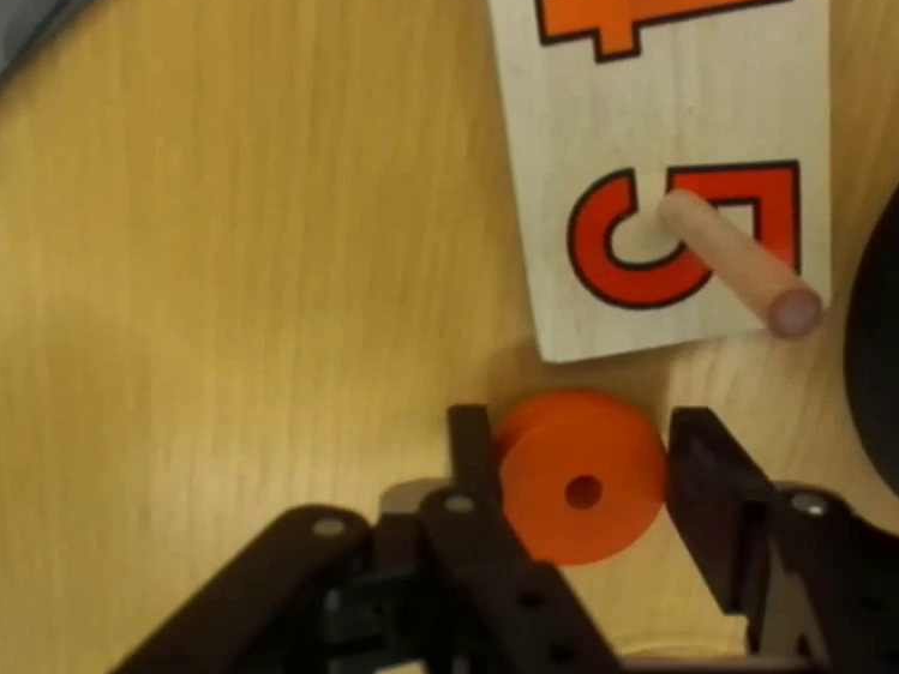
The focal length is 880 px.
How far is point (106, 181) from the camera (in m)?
0.159
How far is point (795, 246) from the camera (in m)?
0.153
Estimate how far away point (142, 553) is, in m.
0.188
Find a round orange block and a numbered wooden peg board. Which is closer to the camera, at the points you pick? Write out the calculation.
Round orange block: at (577, 444), depth ≈ 16.5 cm
Numbered wooden peg board: at (663, 72), depth ≈ 14.3 cm
Comparison: 14.3 < 16.5
Closer: numbered wooden peg board
